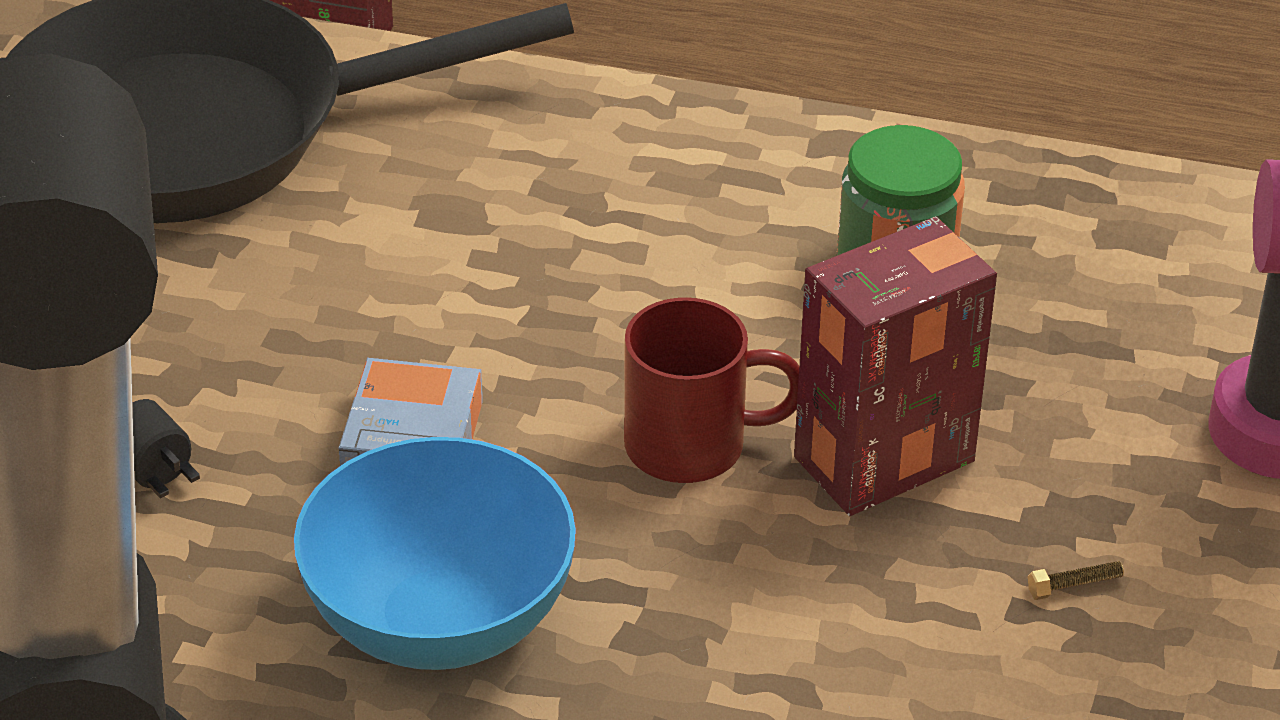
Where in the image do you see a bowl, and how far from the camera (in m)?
(435, 550), 1.724 m

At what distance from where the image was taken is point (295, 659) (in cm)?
166.9

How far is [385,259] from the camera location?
1934mm

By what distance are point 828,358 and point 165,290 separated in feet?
1.55

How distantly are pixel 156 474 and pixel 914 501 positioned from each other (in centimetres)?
46.3

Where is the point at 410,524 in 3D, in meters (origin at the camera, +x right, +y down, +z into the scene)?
(-0.137, 0.098, 1.723)

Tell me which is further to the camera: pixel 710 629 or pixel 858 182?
pixel 858 182

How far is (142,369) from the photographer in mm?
1852

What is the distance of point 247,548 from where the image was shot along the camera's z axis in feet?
5.69

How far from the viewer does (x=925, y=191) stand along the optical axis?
1841 millimetres

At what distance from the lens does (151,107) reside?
205.0 centimetres

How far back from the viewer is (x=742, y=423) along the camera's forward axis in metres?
1.78

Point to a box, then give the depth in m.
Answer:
[892,364], 1.689 m

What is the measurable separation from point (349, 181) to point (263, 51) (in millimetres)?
149

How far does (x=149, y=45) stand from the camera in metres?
2.09

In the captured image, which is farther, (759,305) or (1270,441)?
(759,305)

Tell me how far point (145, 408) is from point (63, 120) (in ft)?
1.66

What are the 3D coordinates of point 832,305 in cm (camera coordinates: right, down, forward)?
(11.2, -3.2, 167.9)
